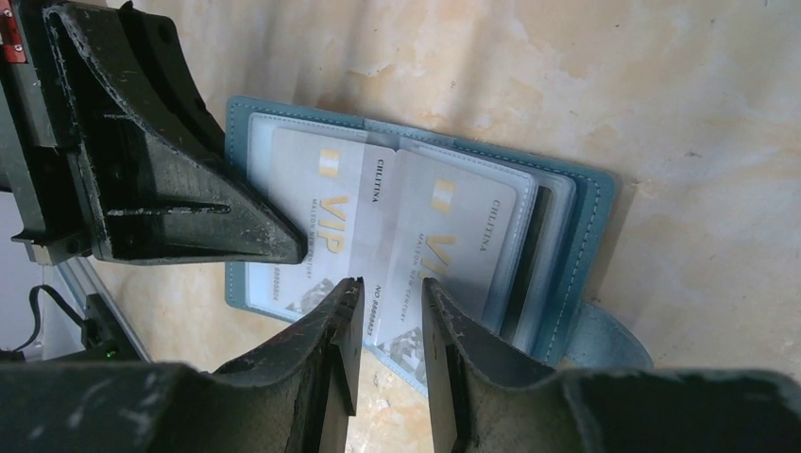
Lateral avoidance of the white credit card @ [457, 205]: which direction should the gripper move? Left.
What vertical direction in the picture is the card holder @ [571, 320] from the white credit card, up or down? Down.
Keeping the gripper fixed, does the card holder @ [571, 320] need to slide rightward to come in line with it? No.
